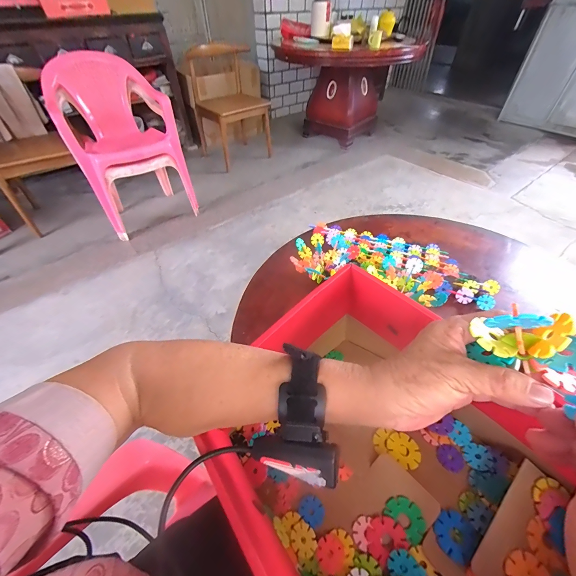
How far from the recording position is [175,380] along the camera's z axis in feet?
0.723

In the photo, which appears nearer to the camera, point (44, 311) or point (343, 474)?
point (343, 474)

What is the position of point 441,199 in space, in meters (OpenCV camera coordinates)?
(0.970, -0.561, 1.758)

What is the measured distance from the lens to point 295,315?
0.337 meters

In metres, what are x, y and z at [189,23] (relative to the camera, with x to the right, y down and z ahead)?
(-0.722, -1.945, 2.036)

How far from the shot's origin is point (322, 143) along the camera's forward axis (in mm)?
2248

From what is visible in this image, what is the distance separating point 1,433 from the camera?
160 millimetres

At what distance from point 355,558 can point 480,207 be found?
75.13 inches

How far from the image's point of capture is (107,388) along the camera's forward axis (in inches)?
8.32

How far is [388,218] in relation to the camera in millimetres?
791

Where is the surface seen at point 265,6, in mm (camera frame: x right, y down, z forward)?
(-169, -2103, 2069)

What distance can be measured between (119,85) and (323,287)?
1.713 meters

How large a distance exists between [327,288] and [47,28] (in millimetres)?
2212

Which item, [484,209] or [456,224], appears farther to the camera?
[484,209]

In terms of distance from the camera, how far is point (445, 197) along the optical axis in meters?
1.758

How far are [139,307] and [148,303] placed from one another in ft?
0.145

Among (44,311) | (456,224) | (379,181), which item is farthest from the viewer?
(379,181)

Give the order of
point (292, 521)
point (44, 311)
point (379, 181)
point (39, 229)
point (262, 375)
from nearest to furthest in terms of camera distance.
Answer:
point (262, 375)
point (292, 521)
point (44, 311)
point (39, 229)
point (379, 181)

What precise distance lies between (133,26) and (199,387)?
228.1 centimetres

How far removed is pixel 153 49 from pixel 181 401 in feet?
8.037

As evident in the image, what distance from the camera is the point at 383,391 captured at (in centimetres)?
20.1

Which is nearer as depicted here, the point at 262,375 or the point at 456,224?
the point at 262,375

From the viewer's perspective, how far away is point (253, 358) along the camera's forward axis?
0.233 metres
